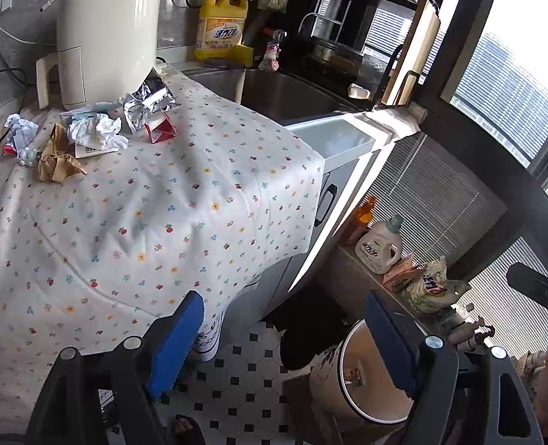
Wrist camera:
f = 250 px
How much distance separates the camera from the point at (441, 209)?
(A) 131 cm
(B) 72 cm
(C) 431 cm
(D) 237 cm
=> B
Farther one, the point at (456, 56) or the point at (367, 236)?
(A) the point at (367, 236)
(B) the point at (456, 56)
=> A
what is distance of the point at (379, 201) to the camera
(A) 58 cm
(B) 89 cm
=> B
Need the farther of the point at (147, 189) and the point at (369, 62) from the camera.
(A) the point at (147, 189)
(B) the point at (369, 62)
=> B
